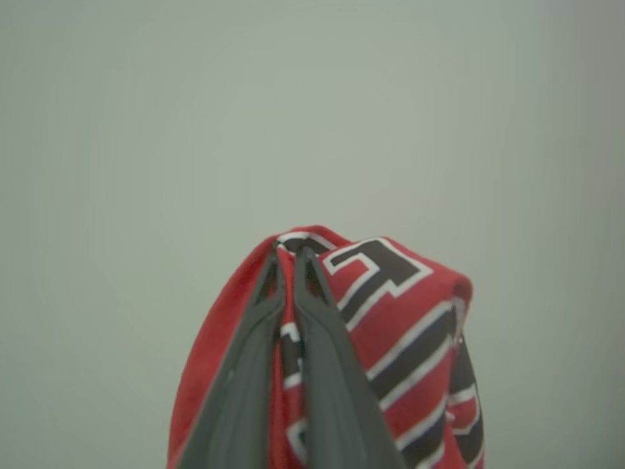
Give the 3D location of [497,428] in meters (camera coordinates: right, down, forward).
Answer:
(0.306, 0.320, 0.513)

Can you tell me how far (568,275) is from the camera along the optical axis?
54.3 centimetres

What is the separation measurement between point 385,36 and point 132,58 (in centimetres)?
35.9

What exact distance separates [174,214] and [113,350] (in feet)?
0.68

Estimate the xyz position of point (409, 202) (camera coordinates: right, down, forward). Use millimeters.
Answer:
(145, -47, 488)

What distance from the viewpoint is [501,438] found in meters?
0.51

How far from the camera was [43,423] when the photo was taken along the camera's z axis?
37.2cm

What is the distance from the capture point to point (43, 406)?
37.3 cm

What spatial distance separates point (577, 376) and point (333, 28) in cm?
69.5

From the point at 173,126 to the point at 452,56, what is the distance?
422mm

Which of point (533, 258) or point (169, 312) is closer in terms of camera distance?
point (169, 312)

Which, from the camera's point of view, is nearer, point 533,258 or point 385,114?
point 385,114

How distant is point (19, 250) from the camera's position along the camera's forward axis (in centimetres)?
37.1

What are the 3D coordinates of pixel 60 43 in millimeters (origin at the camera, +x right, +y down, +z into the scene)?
(-337, -258, 386)

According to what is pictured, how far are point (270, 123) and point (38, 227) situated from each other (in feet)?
1.13

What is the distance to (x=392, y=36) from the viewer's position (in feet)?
1.55

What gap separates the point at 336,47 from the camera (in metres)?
0.46

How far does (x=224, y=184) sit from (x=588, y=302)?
0.64 metres

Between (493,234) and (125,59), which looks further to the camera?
(493,234)

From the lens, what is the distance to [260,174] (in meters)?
0.44

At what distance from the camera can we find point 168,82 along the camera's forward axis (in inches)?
16.23
